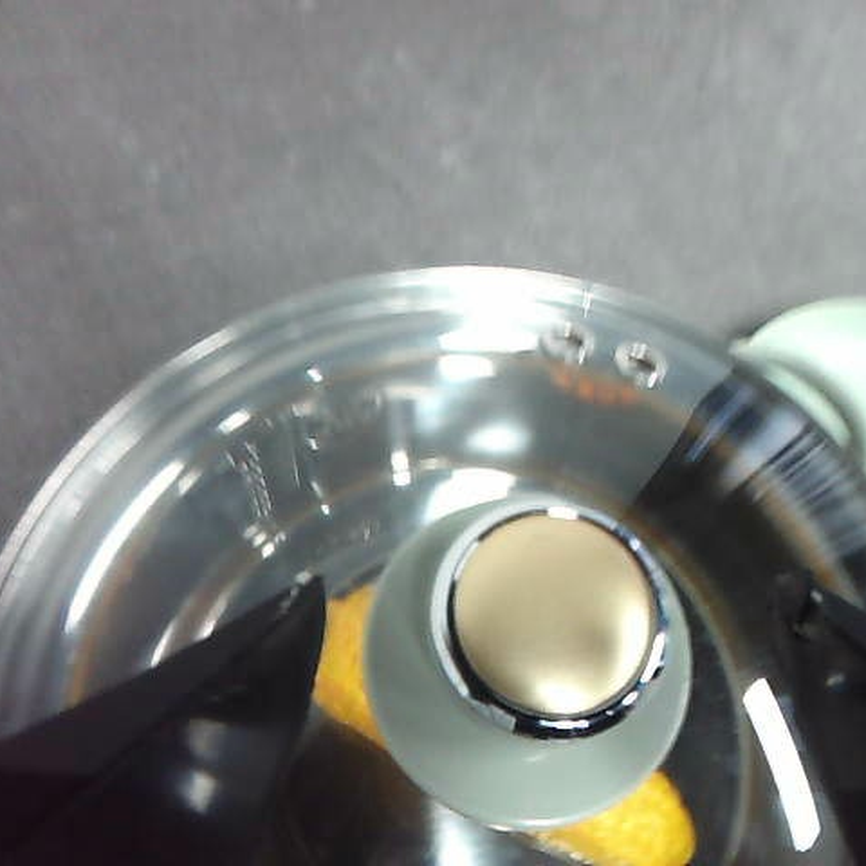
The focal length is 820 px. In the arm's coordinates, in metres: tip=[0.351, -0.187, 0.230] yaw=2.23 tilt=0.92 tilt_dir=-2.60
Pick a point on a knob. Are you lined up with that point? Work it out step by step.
Knob: at (554, 623)
Spot straight below the gripper: (529, 646)
Gap right in the image ≈ 0.005 m
Gap up in the image ≈ 0.005 m
Image right, in the arm's axes = (cos(yaw), sin(yaw)) = (cos(2.23), sin(2.23)) = (-0.612, 0.790)
Image up, in the arm's axes = (-sin(yaw), cos(yaw)) = (-0.790, -0.612)
Move = gap right × image right + gap up × image up = 0.005 × (-0.612, 0.790) + 0.005 × (-0.790, -0.612) = (-0.007, 0.001) m
Goal = tip + move = (0.351, -0.187) + (-0.007, 0.001) = (0.344, -0.186) m
Distance to move = √((-0.007)² + 0.001²) = 0.007 m
Lined up (within 0.02 m)? 0.007 < 0.02, so yes
